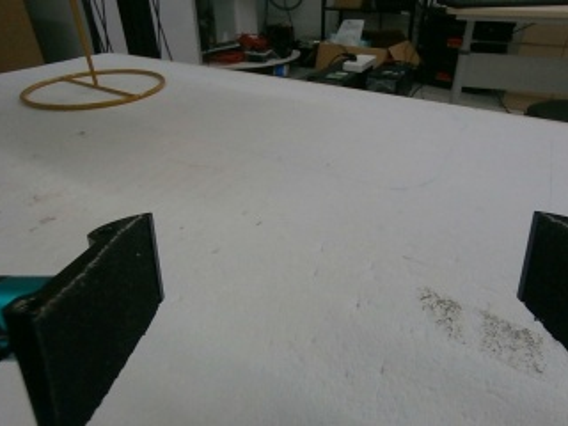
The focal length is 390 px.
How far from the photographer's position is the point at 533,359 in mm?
146

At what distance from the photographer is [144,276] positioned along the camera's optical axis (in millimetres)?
85

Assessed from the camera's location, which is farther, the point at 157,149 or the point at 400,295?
the point at 157,149

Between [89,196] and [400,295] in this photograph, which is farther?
[89,196]

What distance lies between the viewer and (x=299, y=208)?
240 millimetres

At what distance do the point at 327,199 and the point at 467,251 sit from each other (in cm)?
8.9

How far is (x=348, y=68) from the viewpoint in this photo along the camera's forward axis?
163.4cm

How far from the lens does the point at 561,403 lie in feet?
0.43

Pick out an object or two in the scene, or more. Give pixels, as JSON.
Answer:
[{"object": "thin yellow ring stand", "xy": [91, 87]}]

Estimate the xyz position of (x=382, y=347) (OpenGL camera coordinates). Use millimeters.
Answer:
(40, -54, -154)

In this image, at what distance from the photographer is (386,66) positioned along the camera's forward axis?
175.8 centimetres

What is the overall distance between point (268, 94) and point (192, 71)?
0.527ft

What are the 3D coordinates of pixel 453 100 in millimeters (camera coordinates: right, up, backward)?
(763, 507, -1702)

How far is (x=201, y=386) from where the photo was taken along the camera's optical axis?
0.468 feet

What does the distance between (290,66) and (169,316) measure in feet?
9.72

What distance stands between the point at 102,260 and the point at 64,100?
0.45m

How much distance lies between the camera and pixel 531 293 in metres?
0.08

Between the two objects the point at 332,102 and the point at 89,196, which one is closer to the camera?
the point at 89,196
